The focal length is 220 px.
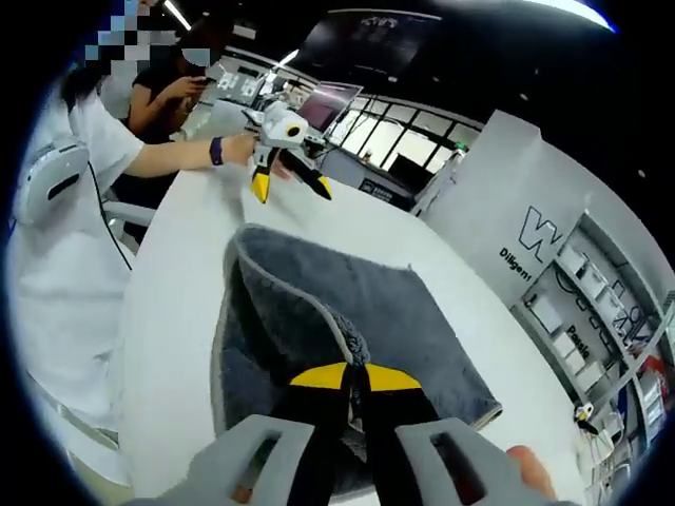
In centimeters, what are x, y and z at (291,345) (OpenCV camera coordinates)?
(-5.3, 7.3, 18.5)

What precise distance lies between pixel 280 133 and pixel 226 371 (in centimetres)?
36.1

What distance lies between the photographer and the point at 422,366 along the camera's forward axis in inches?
10.38

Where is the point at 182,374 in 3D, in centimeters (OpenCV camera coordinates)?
(-13.1, 8.6, 12.0)

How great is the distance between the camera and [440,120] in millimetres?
3485

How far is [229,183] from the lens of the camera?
39.5 centimetres

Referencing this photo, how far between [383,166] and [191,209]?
4871 millimetres

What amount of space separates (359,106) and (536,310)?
6281 millimetres

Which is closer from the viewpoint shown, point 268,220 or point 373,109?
point 268,220

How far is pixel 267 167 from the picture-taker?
32.1 centimetres

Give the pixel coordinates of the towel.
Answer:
(348, 316)

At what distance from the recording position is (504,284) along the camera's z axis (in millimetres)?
2183

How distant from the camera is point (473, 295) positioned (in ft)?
2.19

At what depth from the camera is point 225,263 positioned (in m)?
0.24

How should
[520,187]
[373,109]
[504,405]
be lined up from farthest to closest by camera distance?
1. [373,109]
2. [520,187]
3. [504,405]

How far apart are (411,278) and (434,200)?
8.452ft

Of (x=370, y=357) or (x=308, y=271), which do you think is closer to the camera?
(x=370, y=357)

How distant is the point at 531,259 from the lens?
195.3cm
